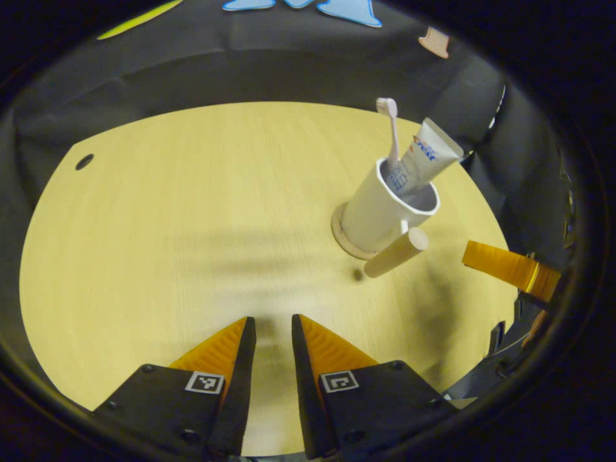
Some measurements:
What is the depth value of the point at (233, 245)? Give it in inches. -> 9.9 inches
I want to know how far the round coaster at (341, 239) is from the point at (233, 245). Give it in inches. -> 5.9 inches
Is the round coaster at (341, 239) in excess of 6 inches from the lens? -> yes
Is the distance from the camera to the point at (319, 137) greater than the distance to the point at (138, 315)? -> yes
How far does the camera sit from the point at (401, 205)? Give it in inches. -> 7.5 inches
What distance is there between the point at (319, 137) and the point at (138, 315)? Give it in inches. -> 19.5 inches
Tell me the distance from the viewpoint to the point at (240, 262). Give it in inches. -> 9.6 inches
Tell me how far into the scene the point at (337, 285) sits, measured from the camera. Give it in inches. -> 10.2 inches
